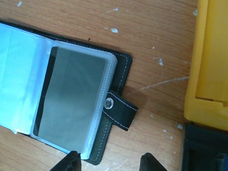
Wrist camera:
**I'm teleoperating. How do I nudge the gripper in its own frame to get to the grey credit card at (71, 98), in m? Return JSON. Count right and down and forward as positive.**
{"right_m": -0.036, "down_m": -0.003, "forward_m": 0.067}

